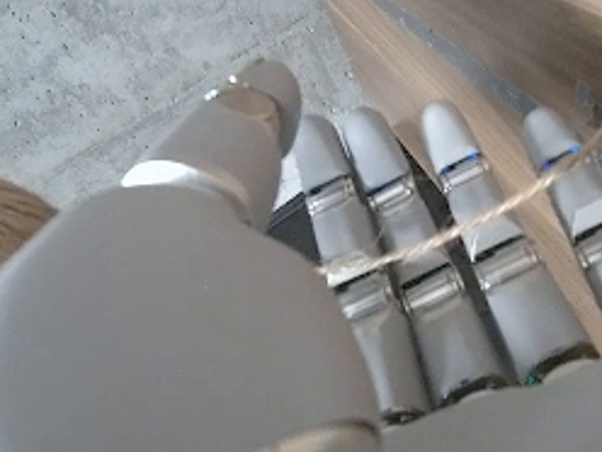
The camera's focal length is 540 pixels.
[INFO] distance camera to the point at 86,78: 82.4cm
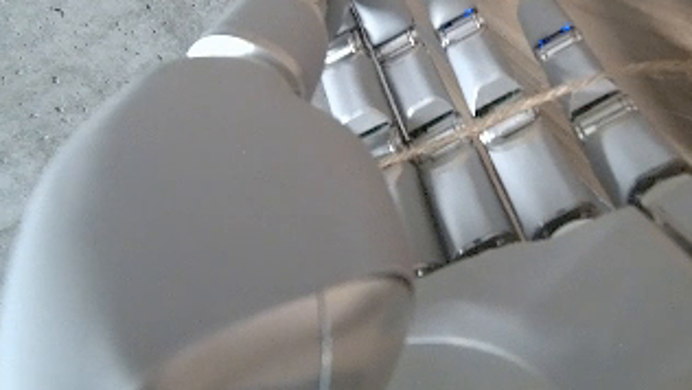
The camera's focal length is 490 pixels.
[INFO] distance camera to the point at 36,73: 75.3cm
